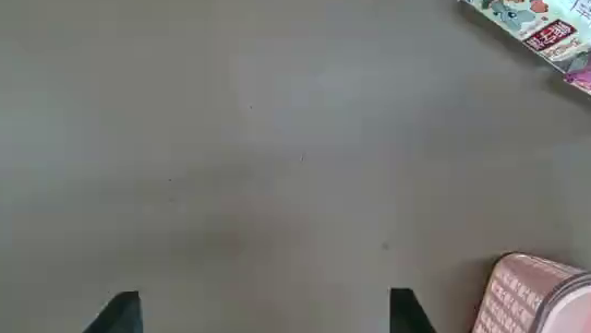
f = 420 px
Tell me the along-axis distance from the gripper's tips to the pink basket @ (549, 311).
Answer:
28.0 centimetres
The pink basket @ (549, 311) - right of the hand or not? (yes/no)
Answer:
yes
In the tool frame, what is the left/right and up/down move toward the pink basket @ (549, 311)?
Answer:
right by 28.4 centimetres, then down by 15.8 centimetres
